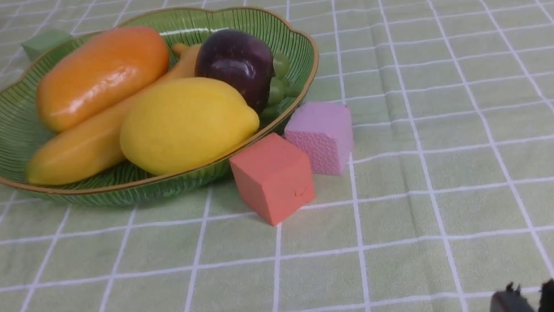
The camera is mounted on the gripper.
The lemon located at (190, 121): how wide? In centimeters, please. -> 5.4 centimeters
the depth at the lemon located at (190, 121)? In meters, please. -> 0.302 meters
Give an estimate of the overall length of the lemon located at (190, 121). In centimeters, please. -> 8.1 centimeters
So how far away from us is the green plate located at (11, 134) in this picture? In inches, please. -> 14.7 inches
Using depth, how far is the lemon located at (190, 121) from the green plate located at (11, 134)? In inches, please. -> 6.5 inches
